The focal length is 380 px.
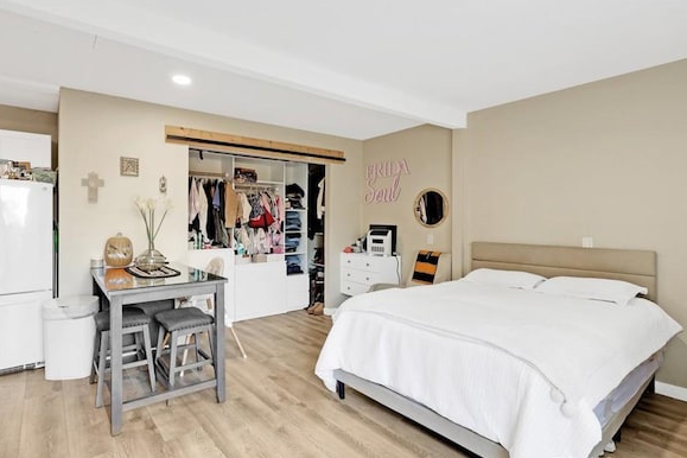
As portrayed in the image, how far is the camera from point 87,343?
3.08 metres

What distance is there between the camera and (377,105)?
3307 millimetres

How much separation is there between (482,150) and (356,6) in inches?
95.1

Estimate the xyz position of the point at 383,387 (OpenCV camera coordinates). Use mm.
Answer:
(248, 978, 2396)

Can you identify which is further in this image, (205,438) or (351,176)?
(351,176)

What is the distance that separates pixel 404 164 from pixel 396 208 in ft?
1.89

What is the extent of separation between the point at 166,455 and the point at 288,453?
66 cm

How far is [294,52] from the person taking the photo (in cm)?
265

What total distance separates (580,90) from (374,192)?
2697 millimetres

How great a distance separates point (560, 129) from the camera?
344cm

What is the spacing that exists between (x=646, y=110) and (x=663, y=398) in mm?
2153

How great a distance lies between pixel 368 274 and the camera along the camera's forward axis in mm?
4947

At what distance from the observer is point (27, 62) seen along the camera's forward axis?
107 inches

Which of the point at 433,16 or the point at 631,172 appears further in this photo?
the point at 631,172

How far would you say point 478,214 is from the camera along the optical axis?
407 cm

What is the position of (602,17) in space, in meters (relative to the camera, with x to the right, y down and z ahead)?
(1.49, -1.22, 2.21)

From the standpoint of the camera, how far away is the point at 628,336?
2219 mm

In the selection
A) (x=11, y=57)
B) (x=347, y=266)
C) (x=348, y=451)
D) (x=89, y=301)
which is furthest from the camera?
(x=347, y=266)

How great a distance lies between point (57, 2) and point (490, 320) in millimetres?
2812

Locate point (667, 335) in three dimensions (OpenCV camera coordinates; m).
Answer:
(2.18, 0.71, 2.64)

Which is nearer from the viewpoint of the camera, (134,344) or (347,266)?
(134,344)

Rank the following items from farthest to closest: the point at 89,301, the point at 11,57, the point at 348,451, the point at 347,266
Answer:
the point at 347,266 > the point at 89,301 > the point at 11,57 > the point at 348,451

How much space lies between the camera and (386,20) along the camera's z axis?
2.23 metres
